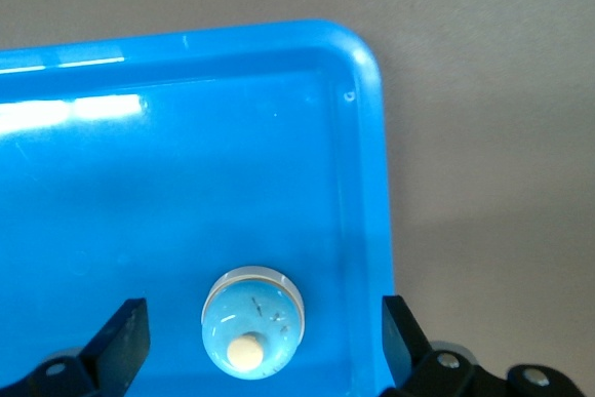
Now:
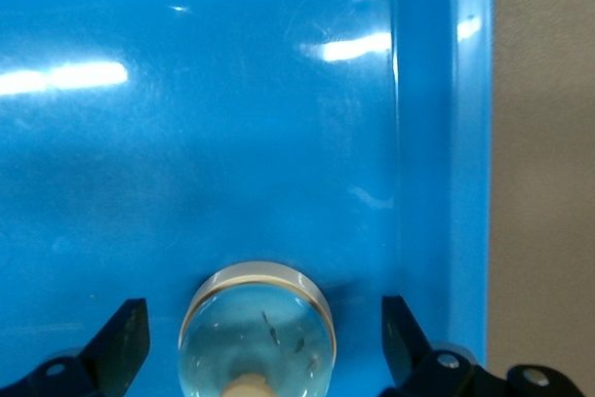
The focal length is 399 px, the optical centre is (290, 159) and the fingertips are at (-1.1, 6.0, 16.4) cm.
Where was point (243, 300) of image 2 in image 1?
[241, 291]
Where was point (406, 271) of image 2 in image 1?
[345, 258]
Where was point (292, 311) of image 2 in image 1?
[272, 296]
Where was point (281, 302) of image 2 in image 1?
[265, 291]
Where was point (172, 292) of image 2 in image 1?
[196, 288]
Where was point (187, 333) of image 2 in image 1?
[207, 314]
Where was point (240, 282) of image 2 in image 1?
[239, 279]
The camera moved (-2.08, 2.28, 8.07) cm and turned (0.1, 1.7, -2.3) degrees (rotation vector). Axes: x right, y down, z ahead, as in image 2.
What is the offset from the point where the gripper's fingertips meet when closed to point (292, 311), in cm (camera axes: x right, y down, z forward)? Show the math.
Match in image 1: (272, 296)
Lens distortion: small
Without the rotation = (272, 296) rotated by (-0.1, -1.7, 2.3) degrees = (255, 296)
Shift in x = 255 - 292 = -37 px
Pixels from centre = 255 - 290 = -35 px
Depth = (focal length · move right - pixels from centre · move ahead) / shift = (399 · (-2.08) - (-35) · 8.07) / (-37) = (-829.92 - (-282.45)) / (-37) = -547.47 / (-37) = 14.8 cm
Right of the camera = (x - centre x) · depth / focal length = (292 - 290) · 14.8 / 399 = 0.1 cm
Down from the camera = (y - centre y) · depth / focal length = (311 - 159) · 14.8 / 399 = 5.6 cm
Offset = (right, down, depth) - fingertips = (0.1, 5.6, 14.8) - (-1.1, 6.0, 16.4) = (1.2, -0.4, -1.6) cm
Between the fingers? yes
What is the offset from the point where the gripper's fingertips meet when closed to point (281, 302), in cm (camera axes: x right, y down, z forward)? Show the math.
Match in image 1: (265, 291)
Lens distortion: small
Without the rotation = (265, 291) rotated by (-0.1, -1.7, 2.3) degrees = (248, 291)
Shift in x = 248 - 281 = -33 px
Pixels from centre = 248 - 290 = -42 px
Depth = (focal length · move right - pixels from centre · move ahead) / shift = (399 · (-2.08) - (-42) · 8.07) / (-33) = (-829.92 - (-338.94)) / (-33) = -490.98 / (-33) = 14.9 cm
Right of the camera = (x - centre x) · depth / focal length = (281 - 290) · 14.9 / 399 = -0.3 cm
Down from the camera = (y - centre y) · depth / focal length = (302 - 159) · 14.9 / 399 = 5.3 cm
Offset = (right, down, depth) - fingertips = (-0.3, 5.3, 14.9) - (-1.1, 6.0, 16.4) = (0.8, -0.7, -1.5) cm
Between the fingers? yes
